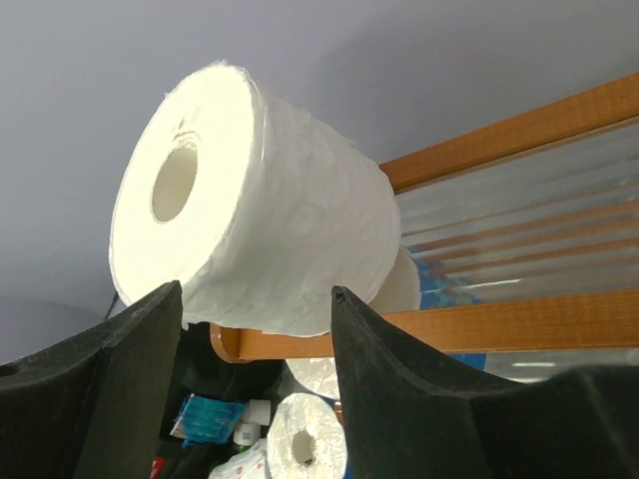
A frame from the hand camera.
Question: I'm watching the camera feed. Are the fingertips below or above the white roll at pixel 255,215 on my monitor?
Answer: below

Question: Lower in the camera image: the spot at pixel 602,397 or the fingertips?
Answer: the spot at pixel 602,397

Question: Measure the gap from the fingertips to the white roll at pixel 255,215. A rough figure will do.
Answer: 3 centimetres

